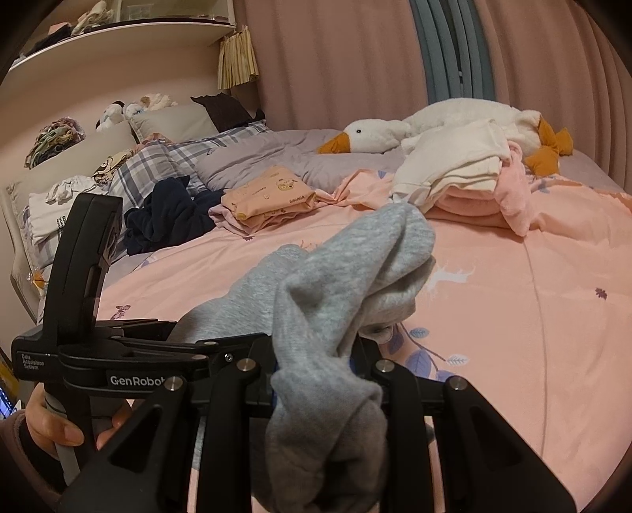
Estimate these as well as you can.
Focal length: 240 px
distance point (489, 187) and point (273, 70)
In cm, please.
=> About 145.8 cm apart.
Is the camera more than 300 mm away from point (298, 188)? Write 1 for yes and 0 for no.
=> 1
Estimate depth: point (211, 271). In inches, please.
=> 14.9 in, roughly.
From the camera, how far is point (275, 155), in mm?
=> Depth: 874 mm.
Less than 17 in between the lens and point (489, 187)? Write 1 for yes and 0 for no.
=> 1
